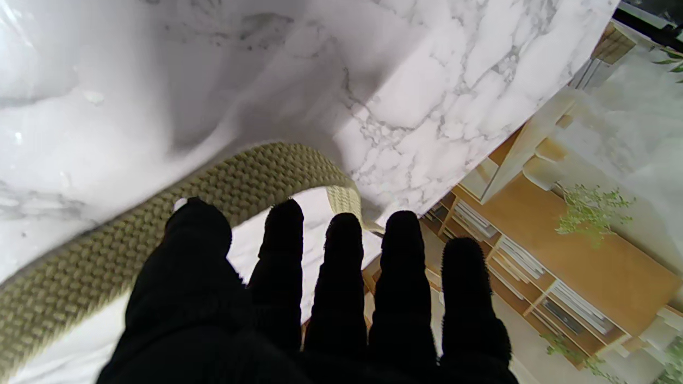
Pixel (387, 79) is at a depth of 18 cm.
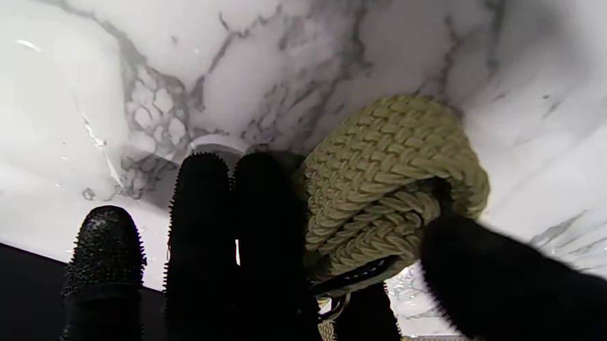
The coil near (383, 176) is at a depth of 10 cm.
